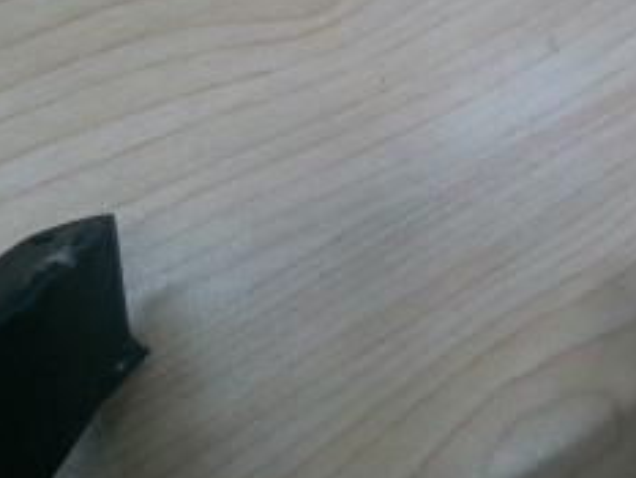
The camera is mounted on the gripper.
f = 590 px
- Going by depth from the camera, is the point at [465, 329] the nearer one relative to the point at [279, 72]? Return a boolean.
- true
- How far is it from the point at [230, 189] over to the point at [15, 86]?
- 52 mm
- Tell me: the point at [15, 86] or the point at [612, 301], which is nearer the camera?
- the point at [612, 301]
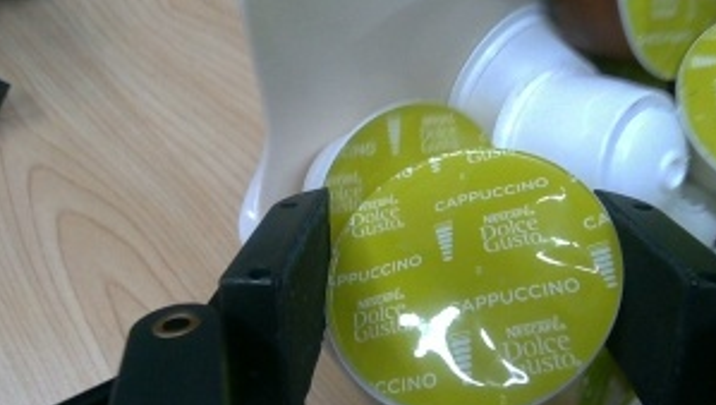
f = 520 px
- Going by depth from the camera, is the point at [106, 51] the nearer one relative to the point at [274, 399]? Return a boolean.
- false
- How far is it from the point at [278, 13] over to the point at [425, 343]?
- 69 mm
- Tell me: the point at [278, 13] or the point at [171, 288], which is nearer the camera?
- the point at [278, 13]
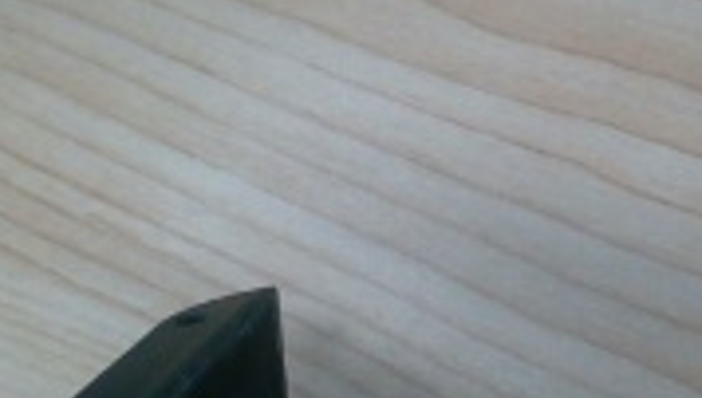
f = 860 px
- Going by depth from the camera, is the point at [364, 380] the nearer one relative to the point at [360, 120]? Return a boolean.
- true
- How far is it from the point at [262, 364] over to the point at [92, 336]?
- 42 mm
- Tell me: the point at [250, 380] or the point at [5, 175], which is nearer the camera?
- the point at [250, 380]
